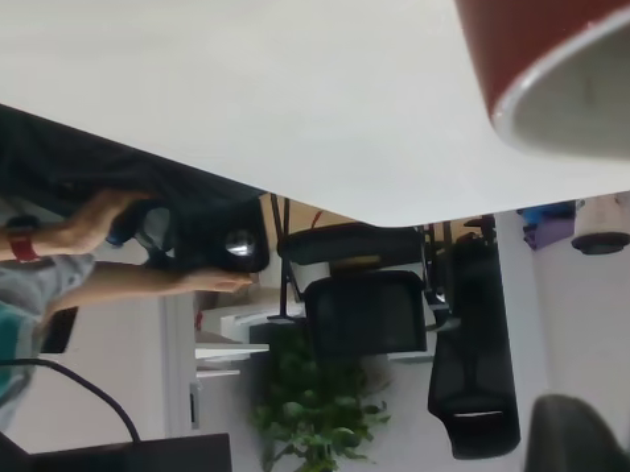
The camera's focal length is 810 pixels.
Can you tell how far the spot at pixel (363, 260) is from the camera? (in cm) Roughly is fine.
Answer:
253cm
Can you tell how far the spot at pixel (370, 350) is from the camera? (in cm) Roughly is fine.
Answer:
250cm
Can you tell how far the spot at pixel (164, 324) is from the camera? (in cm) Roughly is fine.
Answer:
243cm
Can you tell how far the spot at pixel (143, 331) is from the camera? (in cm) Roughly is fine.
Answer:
235cm
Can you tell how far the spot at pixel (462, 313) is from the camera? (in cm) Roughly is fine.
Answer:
238cm
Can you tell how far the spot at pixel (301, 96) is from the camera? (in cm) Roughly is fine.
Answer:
37cm
